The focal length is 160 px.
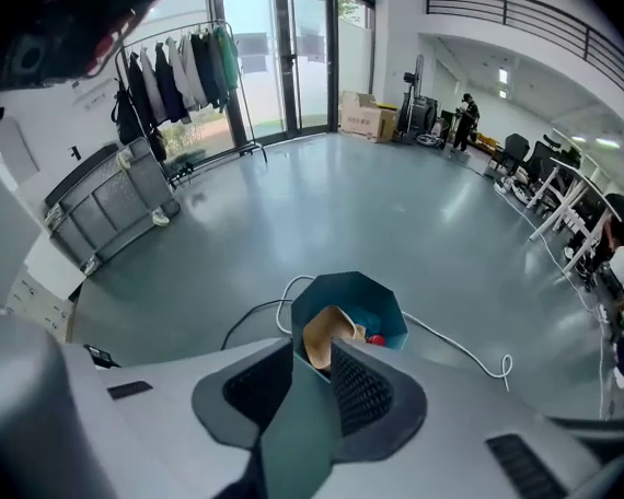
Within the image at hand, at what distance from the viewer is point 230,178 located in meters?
1.416

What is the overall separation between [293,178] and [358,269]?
970 mm

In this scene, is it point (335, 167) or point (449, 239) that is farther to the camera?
point (335, 167)

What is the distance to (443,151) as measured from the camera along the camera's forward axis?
7.191 feet

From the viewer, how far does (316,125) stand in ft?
7.470

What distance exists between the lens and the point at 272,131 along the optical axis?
6.491 ft

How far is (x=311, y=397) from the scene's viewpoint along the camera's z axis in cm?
39.0

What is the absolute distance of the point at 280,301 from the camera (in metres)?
0.613

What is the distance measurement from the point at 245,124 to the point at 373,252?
7.102 ft

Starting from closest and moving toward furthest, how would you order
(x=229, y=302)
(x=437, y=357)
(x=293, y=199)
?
(x=437, y=357) → (x=229, y=302) → (x=293, y=199)

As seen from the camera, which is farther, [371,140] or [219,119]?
[371,140]

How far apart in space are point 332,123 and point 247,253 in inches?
106.67

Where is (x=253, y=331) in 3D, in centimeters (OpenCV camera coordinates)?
(-21.3, 29.4, 54.0)

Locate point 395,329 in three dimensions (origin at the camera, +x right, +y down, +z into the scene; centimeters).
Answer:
(18.3, 17.4, 31.3)

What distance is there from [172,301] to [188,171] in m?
1.289

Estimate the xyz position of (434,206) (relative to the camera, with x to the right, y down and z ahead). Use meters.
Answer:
(0.867, -0.317, 1.007)

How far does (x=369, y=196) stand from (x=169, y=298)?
51.94 inches

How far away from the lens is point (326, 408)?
0.366 m

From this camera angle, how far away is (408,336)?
1.587ft

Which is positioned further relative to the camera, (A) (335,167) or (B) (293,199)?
(A) (335,167)

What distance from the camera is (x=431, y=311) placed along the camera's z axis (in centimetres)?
53.7

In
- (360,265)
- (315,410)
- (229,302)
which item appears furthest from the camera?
(360,265)

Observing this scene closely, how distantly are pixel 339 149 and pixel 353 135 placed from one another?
0.805 metres
